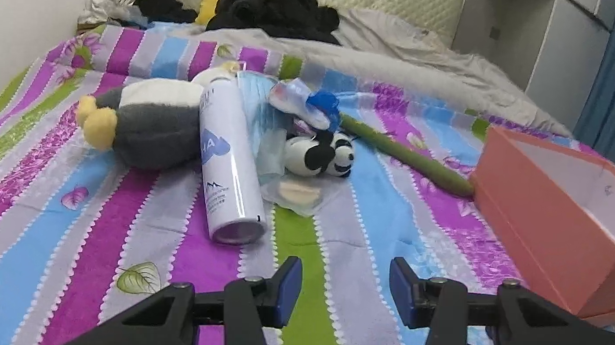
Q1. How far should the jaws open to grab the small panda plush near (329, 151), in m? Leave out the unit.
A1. 0.061

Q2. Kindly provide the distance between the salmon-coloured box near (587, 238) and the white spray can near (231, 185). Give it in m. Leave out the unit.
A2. 0.374

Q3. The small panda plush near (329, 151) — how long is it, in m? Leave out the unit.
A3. 0.094

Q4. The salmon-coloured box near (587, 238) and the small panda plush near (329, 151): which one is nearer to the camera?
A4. salmon-coloured box

